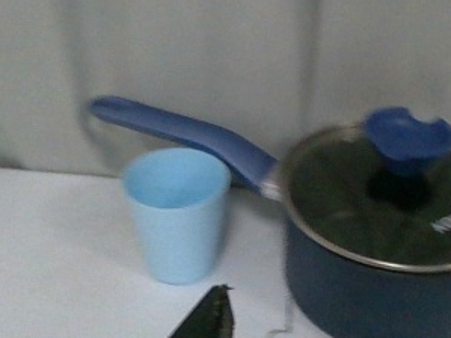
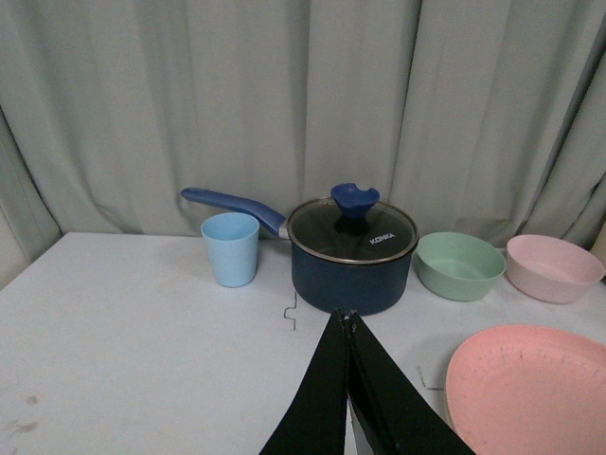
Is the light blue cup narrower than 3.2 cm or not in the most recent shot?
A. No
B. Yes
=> A. No
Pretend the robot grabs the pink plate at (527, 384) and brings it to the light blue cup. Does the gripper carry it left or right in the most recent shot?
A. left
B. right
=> A. left
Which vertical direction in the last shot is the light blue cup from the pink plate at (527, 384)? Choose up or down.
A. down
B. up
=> B. up
